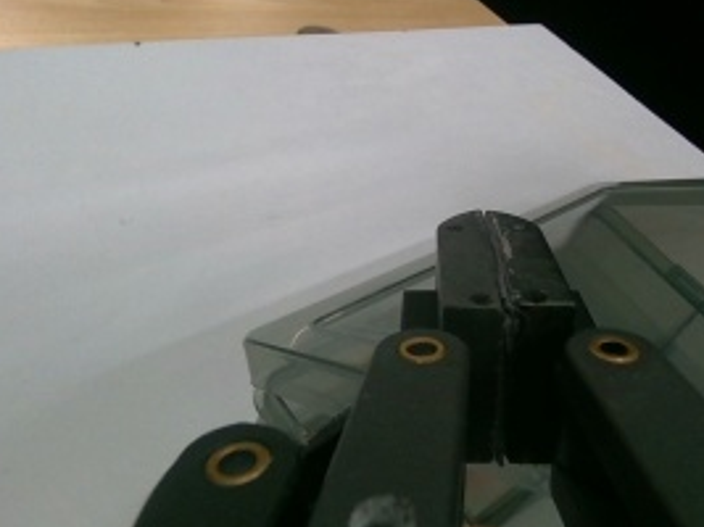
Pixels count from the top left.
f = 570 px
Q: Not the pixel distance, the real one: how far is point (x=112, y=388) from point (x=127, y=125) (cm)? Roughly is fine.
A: 13 cm
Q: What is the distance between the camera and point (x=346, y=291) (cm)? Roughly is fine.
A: 24 cm
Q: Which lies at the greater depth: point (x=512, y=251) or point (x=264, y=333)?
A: point (x=264, y=333)
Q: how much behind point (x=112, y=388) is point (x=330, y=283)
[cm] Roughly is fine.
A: 5 cm
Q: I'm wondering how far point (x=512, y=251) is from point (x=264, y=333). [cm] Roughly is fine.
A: 13 cm
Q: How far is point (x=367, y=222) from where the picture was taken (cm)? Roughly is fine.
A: 27 cm
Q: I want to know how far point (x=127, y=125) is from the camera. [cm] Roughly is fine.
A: 26 cm
